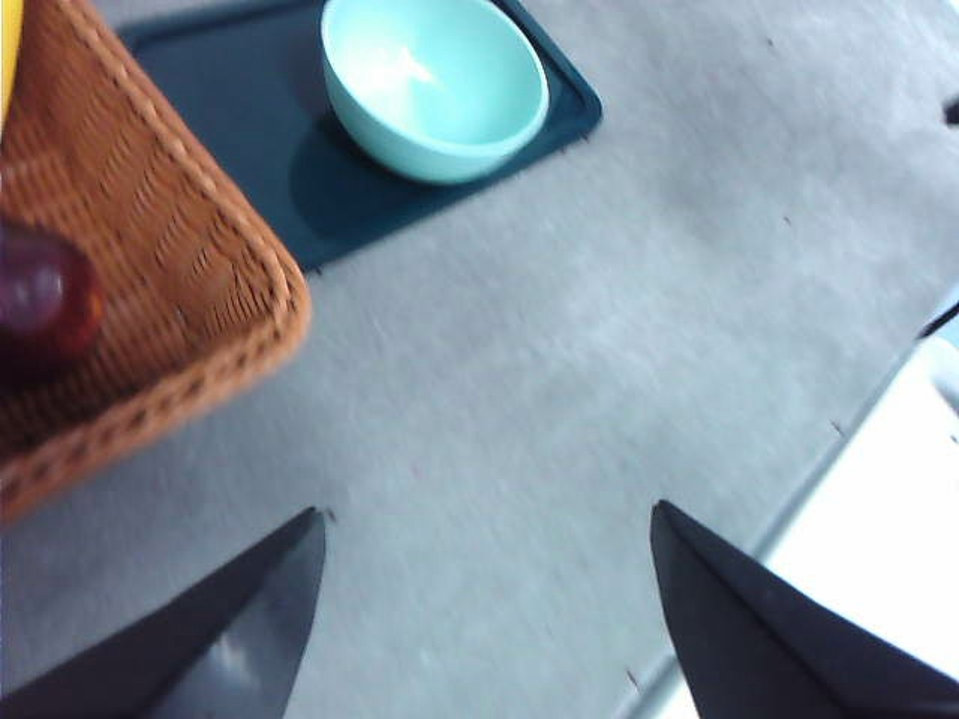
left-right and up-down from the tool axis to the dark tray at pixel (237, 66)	0.139 m left, then 0.091 m up
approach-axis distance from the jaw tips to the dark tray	0.300 m
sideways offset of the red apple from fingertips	0.147 m left
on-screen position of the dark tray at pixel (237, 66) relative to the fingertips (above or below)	above
